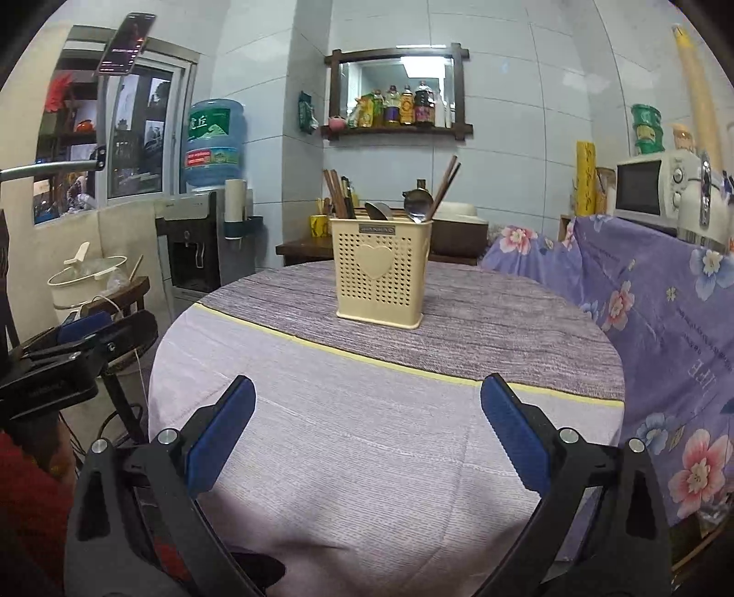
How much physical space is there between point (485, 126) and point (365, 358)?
1.348 meters

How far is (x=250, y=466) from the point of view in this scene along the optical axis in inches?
6.90

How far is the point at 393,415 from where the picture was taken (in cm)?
24.0

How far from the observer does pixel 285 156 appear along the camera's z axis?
107.8 cm

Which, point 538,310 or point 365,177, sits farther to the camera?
point 365,177

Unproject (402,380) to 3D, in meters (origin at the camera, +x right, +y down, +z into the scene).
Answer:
(0.037, 0.091, 0.293)

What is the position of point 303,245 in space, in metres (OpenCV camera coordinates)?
(-0.263, -0.204, 1.111)

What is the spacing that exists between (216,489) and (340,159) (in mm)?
1513

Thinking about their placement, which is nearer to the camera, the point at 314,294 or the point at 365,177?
the point at 314,294

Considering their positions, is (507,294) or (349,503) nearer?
(349,503)

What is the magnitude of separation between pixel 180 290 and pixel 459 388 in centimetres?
122.7

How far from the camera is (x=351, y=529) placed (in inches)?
5.16

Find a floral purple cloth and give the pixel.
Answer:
(661, 322)

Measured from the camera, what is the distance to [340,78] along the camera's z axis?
3.984 feet

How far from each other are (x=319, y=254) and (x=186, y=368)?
0.830 meters

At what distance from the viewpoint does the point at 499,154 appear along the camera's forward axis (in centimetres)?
115.9

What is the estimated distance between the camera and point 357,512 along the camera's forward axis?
0.472 feet

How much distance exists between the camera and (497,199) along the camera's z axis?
4.061 feet
